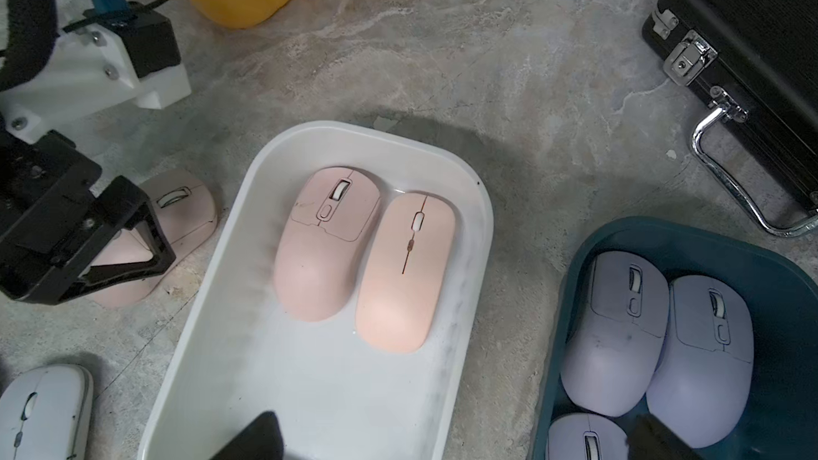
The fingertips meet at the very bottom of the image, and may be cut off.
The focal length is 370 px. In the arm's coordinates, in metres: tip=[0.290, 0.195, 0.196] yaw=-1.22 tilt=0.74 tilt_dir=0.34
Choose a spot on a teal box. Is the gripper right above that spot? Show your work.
Teal box: pixel (807, 413)
Going straight down, the gripper lands at: (445, 373)
Offset right in the picture ≈ 0.222 m
Offset up in the picture ≈ -0.017 m
Picture right, in the arm's axes = (cos(yaw), sin(yaw)) = (cos(-1.22), sin(-1.22)) = (0.344, -0.939)
Picture up, in the arm's axes = (-sin(yaw), cos(yaw)) = (0.939, 0.344)
Move = offset right · picture right + offset up · picture up = 0.222 · (0.344, -0.939) + (-0.017) · (0.939, 0.344) = (0.060, -0.214) m
Target = tip + move = (0.290, 0.195) + (0.060, -0.214) = (0.350, -0.019) m
Distance to move = √(0.060² + (-0.214)²) = 0.222 m
Lined up (within 0.02 m)? 0.222 ≥ 0.02, so no
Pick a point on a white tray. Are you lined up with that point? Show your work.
White tray: pixel (312, 413)
Going straight down, the gripper lands at: (445, 373)
Offset right in the picture ≈ -0.096 m
Offset up in the picture ≈ -0.027 m
Picture right, in the arm's axes = (cos(yaw), sin(yaw)) = (cos(-1.22), sin(-1.22)) = (0.344, -0.939)
Picture up, in the arm's axes = (-sin(yaw), cos(yaw)) = (0.939, 0.344)
Move = offset right · picture right + offset up · picture up = -0.096 · (0.344, -0.939) + (-0.027) · (0.939, 0.344) = (-0.058, 0.081) m
Target = tip + move = (0.290, 0.195) + (-0.058, 0.081) = (0.232, 0.276) m
Distance to move = √((-0.058)² + 0.081²) = 0.100 m
Lined up (within 0.02 m)? 0.100 ≥ 0.02, so no
